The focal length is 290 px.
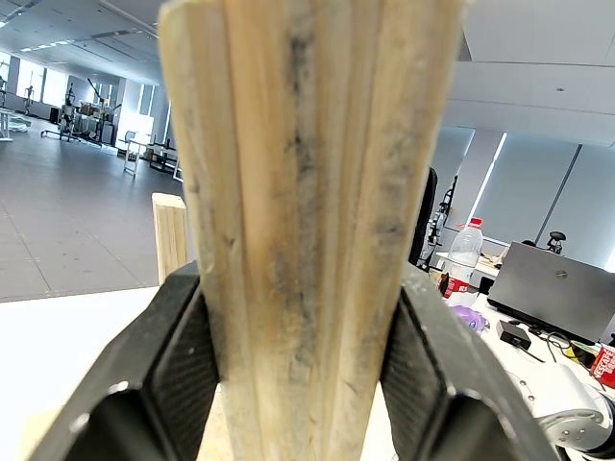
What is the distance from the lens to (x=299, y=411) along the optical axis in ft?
0.25

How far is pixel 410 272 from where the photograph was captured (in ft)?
0.23

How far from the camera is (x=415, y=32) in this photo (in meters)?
0.06

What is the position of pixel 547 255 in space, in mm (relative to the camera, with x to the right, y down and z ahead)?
(807, 35, 978)

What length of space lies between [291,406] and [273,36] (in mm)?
85

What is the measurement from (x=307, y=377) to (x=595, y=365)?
1.02m

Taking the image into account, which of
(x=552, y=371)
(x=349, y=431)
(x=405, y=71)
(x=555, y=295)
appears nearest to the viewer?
(x=405, y=71)

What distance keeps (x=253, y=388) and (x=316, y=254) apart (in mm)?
41

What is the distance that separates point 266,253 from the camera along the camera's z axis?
61 mm

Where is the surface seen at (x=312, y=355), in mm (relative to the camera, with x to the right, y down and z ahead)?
(1, 27, 70)

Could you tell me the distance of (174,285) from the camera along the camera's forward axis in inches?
2.66

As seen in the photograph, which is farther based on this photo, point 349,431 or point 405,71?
point 349,431

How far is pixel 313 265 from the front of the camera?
0.06 metres

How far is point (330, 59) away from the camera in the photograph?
0.06 meters

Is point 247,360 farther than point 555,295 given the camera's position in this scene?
No

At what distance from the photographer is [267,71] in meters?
0.06

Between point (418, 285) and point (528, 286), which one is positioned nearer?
point (418, 285)

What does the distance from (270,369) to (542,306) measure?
48.08 inches

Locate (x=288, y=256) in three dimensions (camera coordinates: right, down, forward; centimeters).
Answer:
(-0.4, 0.2, 6.1)

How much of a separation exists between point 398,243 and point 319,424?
5.4 centimetres

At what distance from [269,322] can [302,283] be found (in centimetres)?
1.3

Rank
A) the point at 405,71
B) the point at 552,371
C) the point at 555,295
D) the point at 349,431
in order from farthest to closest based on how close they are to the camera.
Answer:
1. the point at 555,295
2. the point at 552,371
3. the point at 349,431
4. the point at 405,71

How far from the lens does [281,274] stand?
63 millimetres
